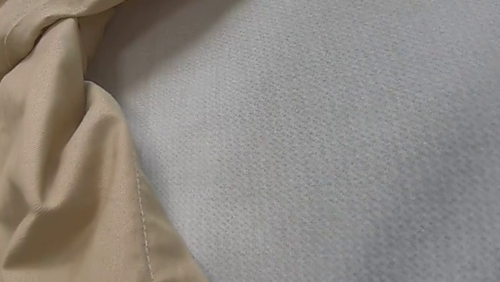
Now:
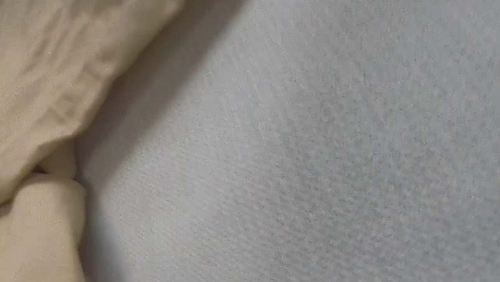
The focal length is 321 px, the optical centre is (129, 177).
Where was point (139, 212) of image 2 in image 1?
[143, 117]
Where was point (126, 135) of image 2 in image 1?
[147, 62]
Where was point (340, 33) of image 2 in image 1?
[319, 21]
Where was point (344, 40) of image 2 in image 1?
[320, 26]
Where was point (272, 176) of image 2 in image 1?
[246, 102]
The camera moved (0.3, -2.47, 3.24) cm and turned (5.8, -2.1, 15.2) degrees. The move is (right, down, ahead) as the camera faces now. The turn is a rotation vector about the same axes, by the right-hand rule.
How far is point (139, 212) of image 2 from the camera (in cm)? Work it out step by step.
Match in image 1: (143, 117)
Lens distortion: small
With the camera's turn undone = (143, 117) rotated by (-5.8, 2.1, -15.2) degrees = (143, 147)
Shift in y = 147 - 212 = -65 px
Pixels from centre = 147 - 177 = -30 px
Depth = (focal length * move down - pixels from centre * move ahead) / shift = (321 * (-2.47) - (-30) * 3.24) / (-65) = (-792.87 - (-97.2)) / (-65) = -695.67 / (-65) = 10.7 cm
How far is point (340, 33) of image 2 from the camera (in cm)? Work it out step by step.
Match in image 1: (319, 21)
Lens distortion: too large to triangulate
Depth by eye ≈ 6.5 cm
